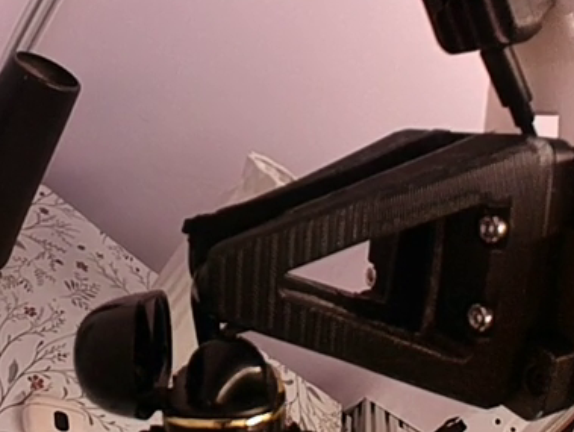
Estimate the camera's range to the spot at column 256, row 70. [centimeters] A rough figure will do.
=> About 66 cm from the camera.
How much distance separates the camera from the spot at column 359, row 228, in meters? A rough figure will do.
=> I'd say 0.11 m.
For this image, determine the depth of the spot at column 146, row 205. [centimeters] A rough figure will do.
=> The camera is 72 cm from the spot at column 146, row 205.
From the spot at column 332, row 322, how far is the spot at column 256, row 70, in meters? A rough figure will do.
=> Just about 0.59 m.
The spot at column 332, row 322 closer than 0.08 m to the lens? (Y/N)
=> N
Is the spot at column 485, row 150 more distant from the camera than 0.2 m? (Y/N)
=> N
